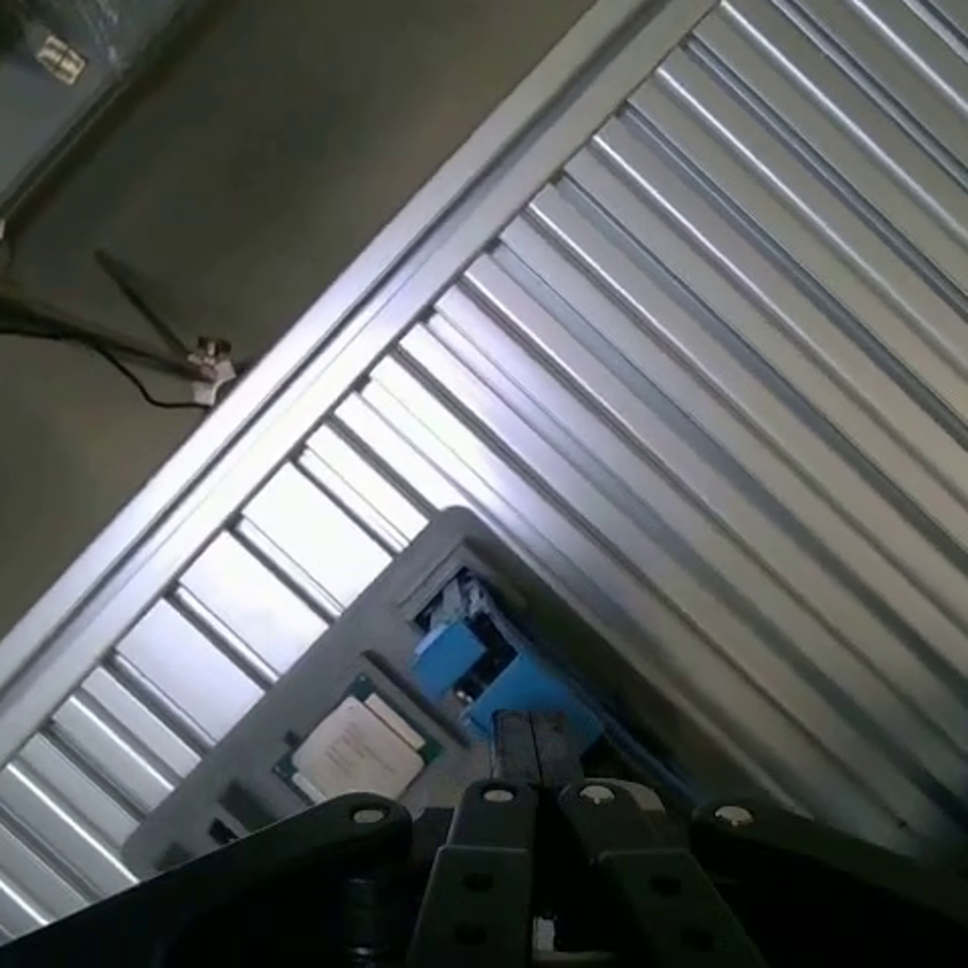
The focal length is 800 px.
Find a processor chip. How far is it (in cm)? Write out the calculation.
Position in the image: (352, 750)
Edge pixels: (320, 722), (399, 794)
Span in the image = √((399 - 320)² + (794 - 722)²) = 107 px
Actual span ≈ 4.2 cm
Distance = focal length · actual span / span in the image = 800 · 4.2 / 107 = 31.4 cm
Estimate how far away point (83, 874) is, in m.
0.334
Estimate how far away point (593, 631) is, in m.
0.332
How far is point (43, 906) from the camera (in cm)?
33.2
